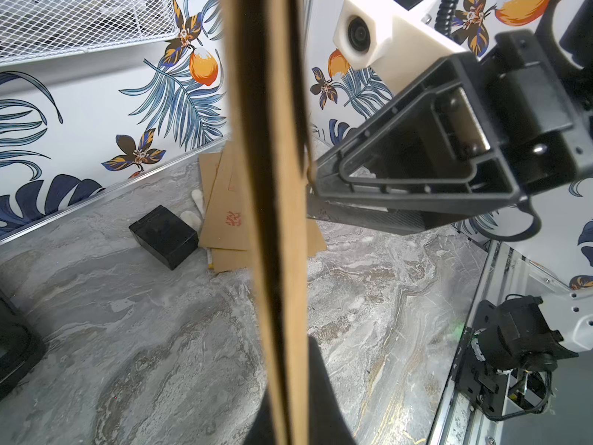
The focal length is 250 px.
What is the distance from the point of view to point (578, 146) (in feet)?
0.335

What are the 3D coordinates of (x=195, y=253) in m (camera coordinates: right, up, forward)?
(-0.199, -0.056, 0.499)

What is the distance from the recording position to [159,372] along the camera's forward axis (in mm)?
381

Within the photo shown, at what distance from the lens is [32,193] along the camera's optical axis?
0.467 metres

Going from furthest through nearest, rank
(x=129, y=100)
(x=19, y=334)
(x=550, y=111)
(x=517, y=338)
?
(x=129, y=100) → (x=517, y=338) → (x=19, y=334) → (x=550, y=111)

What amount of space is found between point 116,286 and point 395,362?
497 millimetres

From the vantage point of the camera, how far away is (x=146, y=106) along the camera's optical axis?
51.5 centimetres

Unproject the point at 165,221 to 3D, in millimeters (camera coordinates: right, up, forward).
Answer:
(-248, 3, 478)

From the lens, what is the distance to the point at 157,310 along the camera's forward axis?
428 mm

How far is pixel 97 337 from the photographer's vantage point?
15.45 inches

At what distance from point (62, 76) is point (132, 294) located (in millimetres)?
347

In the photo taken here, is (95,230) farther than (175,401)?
Yes

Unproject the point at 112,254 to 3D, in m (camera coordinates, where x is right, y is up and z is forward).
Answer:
(-0.340, -0.054, 0.470)

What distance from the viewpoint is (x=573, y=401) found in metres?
0.446

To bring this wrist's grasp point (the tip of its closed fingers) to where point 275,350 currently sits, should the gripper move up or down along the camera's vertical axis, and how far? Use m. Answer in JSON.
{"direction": "up", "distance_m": 0.022}

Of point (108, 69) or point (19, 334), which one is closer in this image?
point (19, 334)

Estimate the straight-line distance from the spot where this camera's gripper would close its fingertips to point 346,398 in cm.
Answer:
37.5

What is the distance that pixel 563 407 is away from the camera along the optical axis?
43.8 cm

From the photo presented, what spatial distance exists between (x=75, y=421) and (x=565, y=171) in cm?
53.0

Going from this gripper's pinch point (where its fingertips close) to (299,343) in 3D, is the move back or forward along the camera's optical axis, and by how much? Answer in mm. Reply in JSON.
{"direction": "back", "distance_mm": 44}

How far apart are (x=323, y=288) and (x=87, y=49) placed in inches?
19.67

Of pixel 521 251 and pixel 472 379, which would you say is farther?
pixel 521 251

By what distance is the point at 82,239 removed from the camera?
0.476 m

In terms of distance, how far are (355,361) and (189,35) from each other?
26.18 inches

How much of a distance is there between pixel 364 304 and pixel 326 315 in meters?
0.083

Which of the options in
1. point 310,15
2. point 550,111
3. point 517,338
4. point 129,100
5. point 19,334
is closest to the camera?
point 550,111

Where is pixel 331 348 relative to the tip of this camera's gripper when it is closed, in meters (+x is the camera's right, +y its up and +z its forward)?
(0.059, -0.156, 0.339)
